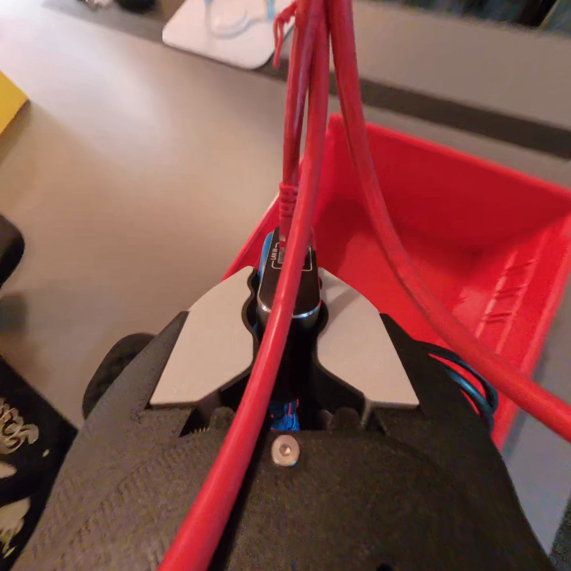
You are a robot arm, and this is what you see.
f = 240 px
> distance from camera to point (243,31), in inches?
It's about 16.1 inches away.
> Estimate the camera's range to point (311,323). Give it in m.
0.083 meters.
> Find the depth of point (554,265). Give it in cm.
Somewhere near 17.4 centimeters.
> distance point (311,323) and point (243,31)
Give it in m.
That's roughly 0.561 meters.
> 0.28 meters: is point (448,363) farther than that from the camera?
no
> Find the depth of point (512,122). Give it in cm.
I'd estimate 30.5 centimeters.
